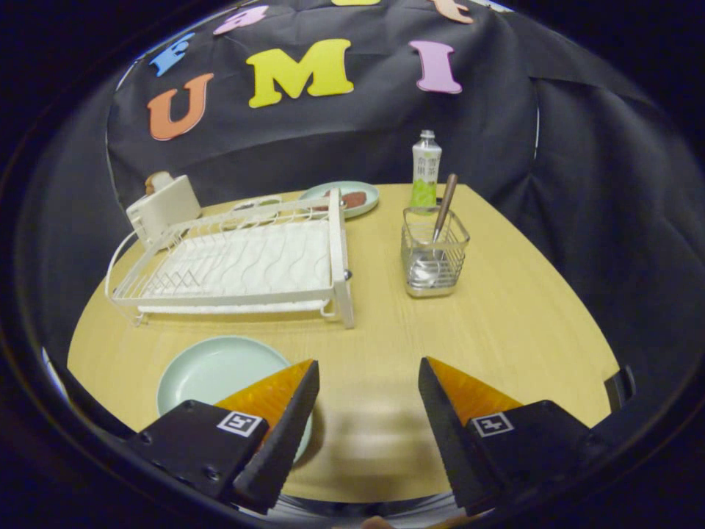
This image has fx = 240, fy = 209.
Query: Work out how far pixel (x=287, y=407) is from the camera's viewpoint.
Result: About 8.5 cm
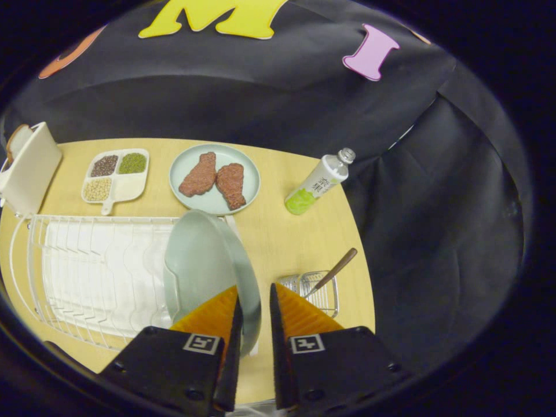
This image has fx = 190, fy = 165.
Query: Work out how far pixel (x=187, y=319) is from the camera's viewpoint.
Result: About 8.1 cm
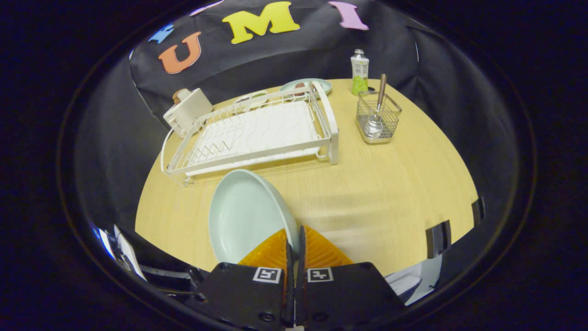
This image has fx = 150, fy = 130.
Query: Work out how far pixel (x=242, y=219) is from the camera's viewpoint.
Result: About 20.1 cm
